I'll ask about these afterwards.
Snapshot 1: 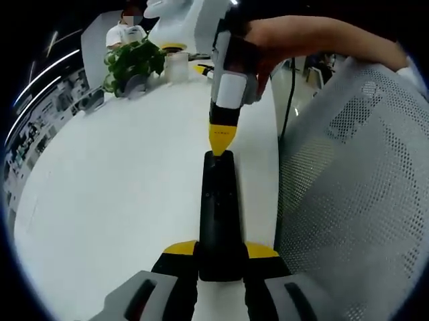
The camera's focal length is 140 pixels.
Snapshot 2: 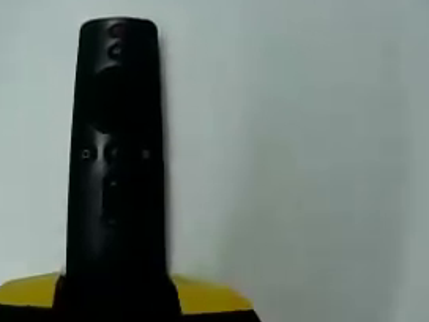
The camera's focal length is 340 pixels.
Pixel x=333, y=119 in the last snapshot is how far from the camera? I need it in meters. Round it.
0.17m

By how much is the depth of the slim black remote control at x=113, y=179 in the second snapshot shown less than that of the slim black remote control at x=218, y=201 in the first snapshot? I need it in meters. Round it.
0.02m

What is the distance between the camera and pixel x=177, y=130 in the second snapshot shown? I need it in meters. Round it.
0.14m

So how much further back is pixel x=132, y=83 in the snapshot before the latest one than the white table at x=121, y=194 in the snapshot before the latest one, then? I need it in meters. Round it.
0.20m

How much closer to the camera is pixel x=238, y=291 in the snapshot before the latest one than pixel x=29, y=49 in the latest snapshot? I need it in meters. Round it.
0.05m

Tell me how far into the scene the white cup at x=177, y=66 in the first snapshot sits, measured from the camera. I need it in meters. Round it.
0.39m

